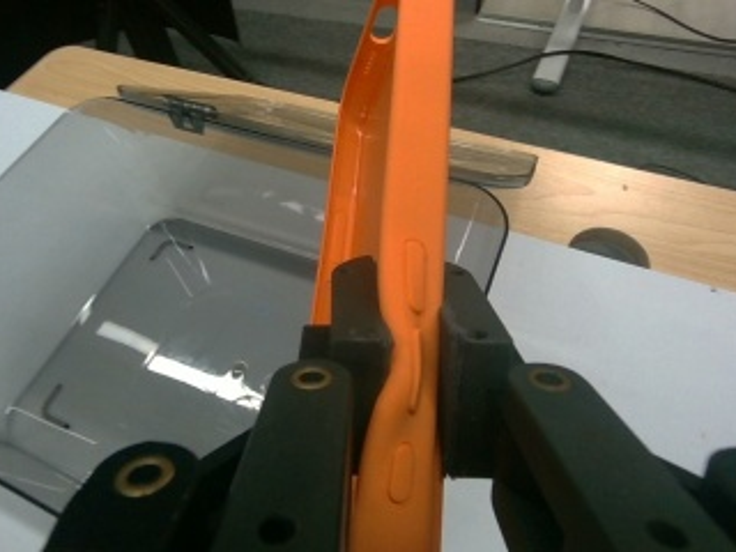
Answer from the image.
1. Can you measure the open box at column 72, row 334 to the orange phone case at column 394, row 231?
279 millimeters
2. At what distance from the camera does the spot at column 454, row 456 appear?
75 millimeters
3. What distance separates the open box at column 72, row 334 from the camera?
293 millimeters
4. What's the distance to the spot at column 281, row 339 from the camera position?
284 millimeters
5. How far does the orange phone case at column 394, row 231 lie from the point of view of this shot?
85 millimeters
